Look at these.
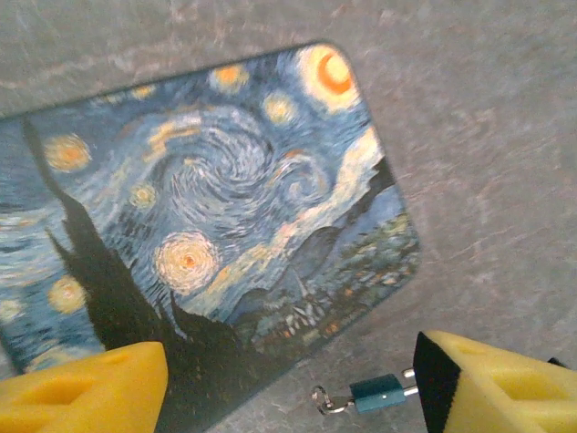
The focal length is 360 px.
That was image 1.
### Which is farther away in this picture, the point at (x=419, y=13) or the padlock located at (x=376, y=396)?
The point at (x=419, y=13).

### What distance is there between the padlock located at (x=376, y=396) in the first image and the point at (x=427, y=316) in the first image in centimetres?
Approx. 13.7 cm.

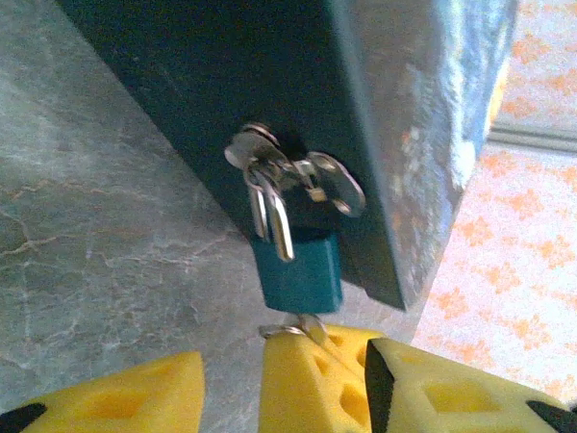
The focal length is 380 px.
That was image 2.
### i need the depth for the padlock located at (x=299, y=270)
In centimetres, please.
Approx. 10.9 cm.

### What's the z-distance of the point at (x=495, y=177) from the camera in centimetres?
Approx. 72.6 cm.

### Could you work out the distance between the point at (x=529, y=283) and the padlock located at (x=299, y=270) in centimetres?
Approx. 67.5 cm.

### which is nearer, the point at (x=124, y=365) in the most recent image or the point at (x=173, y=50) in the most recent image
The point at (x=173, y=50) in the most recent image.

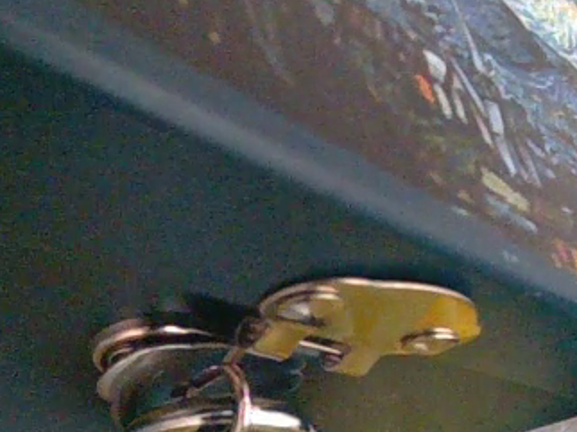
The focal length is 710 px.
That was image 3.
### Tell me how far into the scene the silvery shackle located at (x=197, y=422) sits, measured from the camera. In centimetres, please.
Approx. 7.4 cm.

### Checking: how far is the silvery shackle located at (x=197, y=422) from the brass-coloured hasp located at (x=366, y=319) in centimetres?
Approx. 2.1 cm.

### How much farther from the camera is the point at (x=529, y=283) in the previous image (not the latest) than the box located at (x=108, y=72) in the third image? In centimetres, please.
59.9 cm.

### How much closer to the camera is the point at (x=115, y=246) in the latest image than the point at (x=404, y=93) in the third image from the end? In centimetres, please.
24.2 cm.

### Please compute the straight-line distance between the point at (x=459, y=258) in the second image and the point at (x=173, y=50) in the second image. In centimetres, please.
Approx. 71.5 cm.

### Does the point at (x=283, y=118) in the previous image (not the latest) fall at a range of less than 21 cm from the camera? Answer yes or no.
Yes.

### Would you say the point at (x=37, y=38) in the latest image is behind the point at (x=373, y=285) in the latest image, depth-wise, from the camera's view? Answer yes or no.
No.

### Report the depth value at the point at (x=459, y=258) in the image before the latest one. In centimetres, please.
Approx. 70.0 cm.

